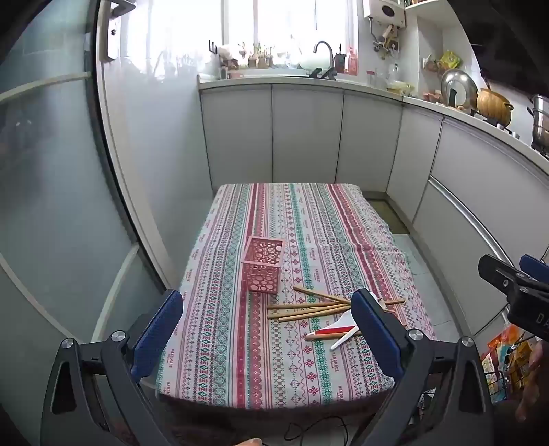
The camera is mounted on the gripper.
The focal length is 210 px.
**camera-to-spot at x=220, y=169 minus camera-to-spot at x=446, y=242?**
~555 mm

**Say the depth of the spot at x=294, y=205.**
~750 mm

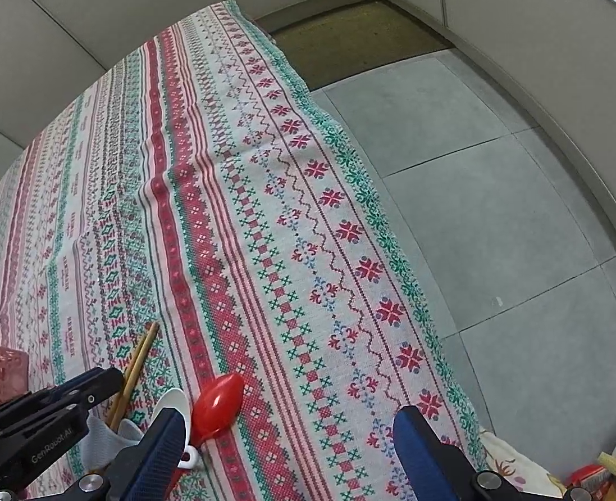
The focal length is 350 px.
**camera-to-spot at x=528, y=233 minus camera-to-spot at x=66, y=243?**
~179 mm

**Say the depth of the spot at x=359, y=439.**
~170 mm

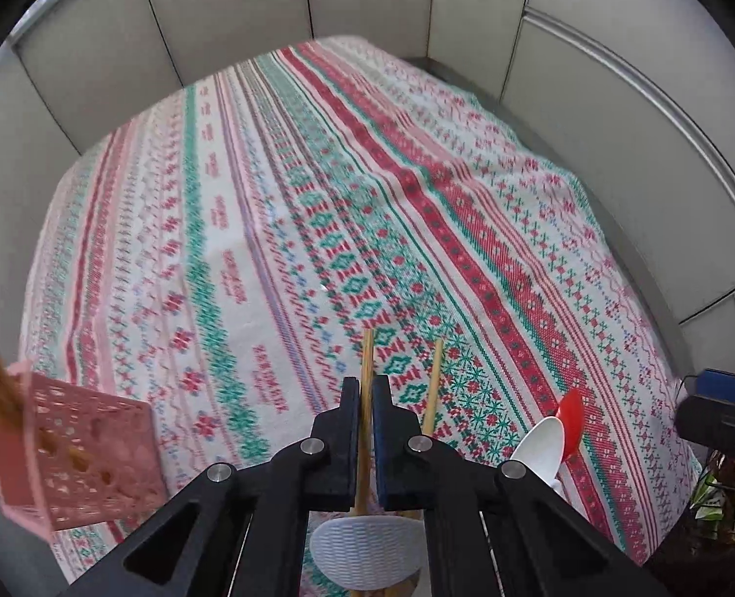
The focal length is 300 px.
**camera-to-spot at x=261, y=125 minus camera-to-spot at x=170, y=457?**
~127 mm

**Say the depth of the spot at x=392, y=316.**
~172 mm

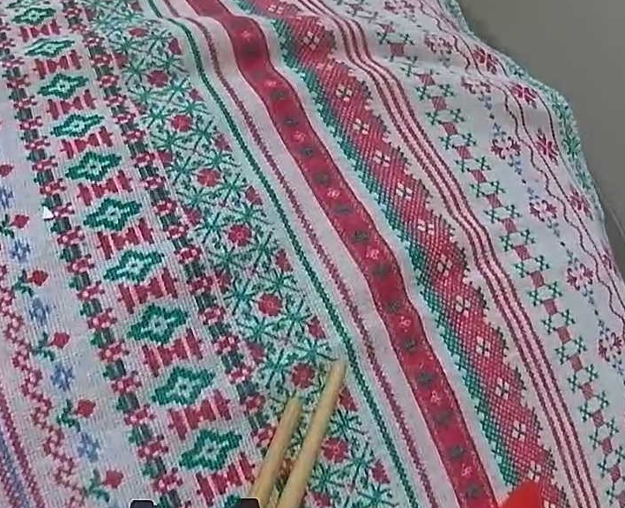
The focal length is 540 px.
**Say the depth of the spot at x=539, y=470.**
~162 mm

